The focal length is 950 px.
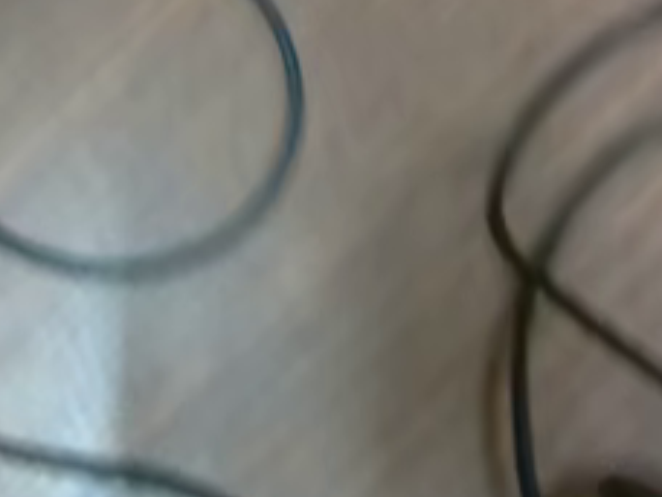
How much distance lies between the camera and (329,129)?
303mm

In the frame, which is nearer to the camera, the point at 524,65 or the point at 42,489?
the point at 42,489

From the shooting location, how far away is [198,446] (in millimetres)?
291

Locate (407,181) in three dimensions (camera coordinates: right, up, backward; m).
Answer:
(0.022, 0.021, -0.303)

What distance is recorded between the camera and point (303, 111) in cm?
30.2

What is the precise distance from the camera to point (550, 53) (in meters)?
0.310

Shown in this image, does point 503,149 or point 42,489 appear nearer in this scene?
point 42,489

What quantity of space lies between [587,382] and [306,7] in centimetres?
14.2

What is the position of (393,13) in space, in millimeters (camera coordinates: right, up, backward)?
(19, 75, -307)

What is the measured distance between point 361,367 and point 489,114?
8.8 cm

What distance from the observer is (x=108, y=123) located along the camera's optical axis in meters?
0.297

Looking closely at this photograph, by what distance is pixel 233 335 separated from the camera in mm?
295

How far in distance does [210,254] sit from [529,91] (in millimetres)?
111

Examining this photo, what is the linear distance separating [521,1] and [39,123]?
0.158 metres

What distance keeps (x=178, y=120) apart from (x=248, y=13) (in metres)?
0.042

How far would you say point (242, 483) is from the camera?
0.291 m

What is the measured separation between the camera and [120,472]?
289mm

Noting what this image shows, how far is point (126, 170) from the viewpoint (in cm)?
29.6

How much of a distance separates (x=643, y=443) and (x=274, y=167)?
0.133 metres

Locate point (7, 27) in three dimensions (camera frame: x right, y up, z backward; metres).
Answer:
(-0.107, 0.074, -0.297)
